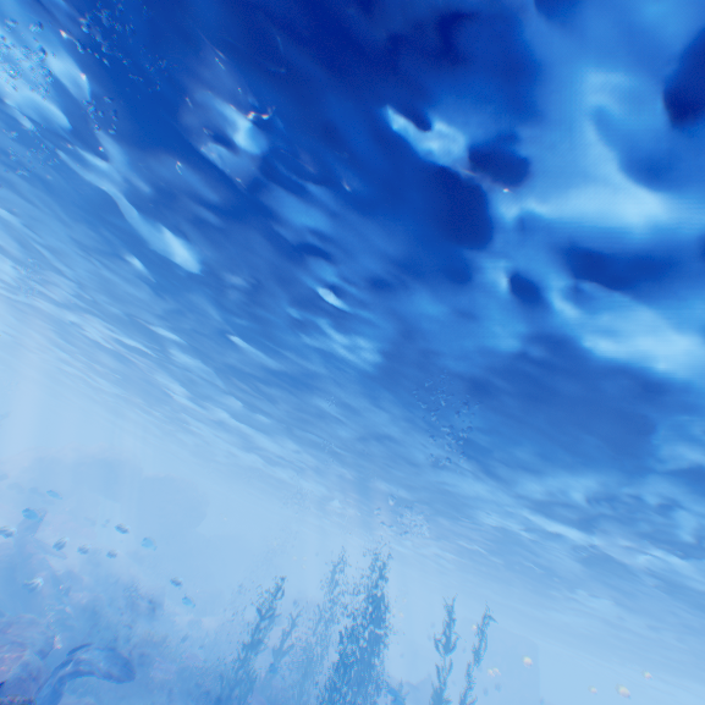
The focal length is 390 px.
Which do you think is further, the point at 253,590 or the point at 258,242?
the point at 253,590

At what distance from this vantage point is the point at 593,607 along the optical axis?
2703 centimetres

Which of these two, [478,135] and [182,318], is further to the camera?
[182,318]

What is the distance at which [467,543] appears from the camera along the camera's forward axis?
2676 centimetres

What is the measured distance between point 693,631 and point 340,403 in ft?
80.7

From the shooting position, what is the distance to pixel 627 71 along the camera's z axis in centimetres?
505

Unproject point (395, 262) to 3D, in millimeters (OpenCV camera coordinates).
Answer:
(970, -2047, 9041)

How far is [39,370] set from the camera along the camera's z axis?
41.8 meters

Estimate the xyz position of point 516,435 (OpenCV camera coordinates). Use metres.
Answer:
(5.39, 2.77, 12.95)

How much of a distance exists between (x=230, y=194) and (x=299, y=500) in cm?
3694

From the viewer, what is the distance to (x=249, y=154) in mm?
8273

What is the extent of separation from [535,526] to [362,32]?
66.9 feet

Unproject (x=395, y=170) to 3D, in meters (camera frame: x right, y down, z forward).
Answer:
(0.77, -3.31, 7.28)

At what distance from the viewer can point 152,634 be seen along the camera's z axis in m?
16.5

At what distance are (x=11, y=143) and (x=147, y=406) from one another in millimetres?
26088

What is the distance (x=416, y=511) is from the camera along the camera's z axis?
83.8 feet

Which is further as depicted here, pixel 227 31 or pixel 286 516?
pixel 286 516

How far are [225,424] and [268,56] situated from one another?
80.4ft

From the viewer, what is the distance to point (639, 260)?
22.4 ft

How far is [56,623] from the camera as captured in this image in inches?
598

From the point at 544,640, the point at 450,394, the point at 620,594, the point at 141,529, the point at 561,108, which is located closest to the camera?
the point at 561,108

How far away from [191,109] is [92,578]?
2893cm

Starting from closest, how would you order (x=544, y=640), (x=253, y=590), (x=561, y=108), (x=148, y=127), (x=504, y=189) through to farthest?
(x=561, y=108)
(x=504, y=189)
(x=148, y=127)
(x=253, y=590)
(x=544, y=640)
